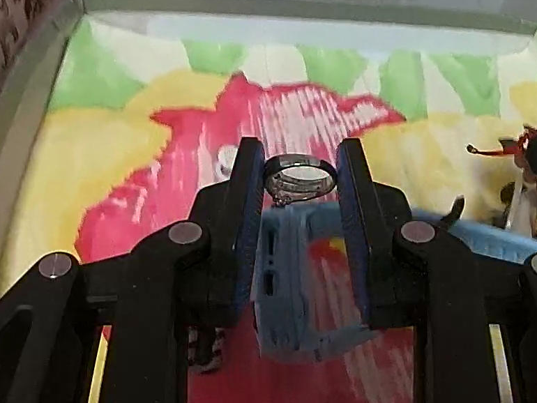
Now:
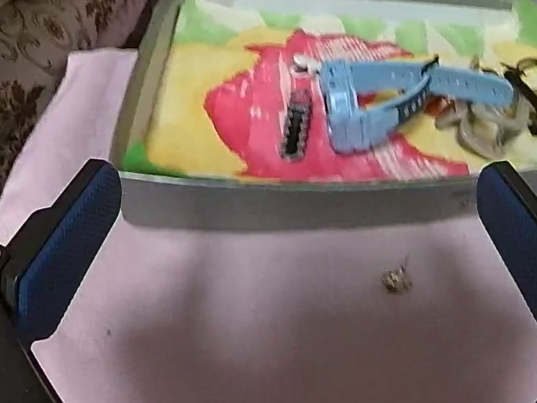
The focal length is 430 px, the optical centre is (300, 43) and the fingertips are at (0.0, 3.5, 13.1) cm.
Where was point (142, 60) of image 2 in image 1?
out of view
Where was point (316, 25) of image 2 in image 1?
[266, 64]
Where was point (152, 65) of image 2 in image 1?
[4, 161]
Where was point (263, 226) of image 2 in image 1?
out of view
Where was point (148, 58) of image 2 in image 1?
out of view
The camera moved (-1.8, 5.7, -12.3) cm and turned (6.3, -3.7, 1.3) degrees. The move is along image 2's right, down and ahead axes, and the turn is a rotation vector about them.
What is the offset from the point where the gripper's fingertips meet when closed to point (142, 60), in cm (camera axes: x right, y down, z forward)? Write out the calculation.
In image 1: out of view, so can't triangulate
Depth ~ 24.4 cm
Right of the camera ~ -9.4 cm
Down from the camera ~ 1.0 cm
From the fingertips = (right, down, depth) - fingertips = (-9.4, 1.0, 24.4) - (0.0, 3.5, 13.1) = (-9.4, -2.5, 11.3) cm
Between the fingers? no
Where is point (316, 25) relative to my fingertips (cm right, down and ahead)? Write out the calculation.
In image 1: (266, 64)
Lens distortion: small
With the camera's turn undone = (266, 64) rotated by (-6.3, 3.7, -1.3) degrees = (295, 112)
Disparity in y = 112 - 25 = 87 px
Pixels from centre = 112 - 43 = 69 px
Depth = (focal length * move down - pixels from centre * move ahead) / disparity = (430 * 5.7 - 69 * (-12.3)) / 87 = (2451 - (-848.7)) / 87 = 3299.7 / 87 = 37.9 cm
Right of the camera = (x - centre x) * depth / focal length = (316 - 300) * 37.9 / 430 = 1.4 cm
Down from the camera = (y - centre y) * depth / focal length = (25 - 43) * 37.9 / 430 = -1.6 cm
From the fingertips = (right, down, depth) - fingertips = (1.4, -1.6, 37.9) - (0.0, 3.5, 13.1) = (1.4, -5.1, 24.8) cm
Between the fingers? no
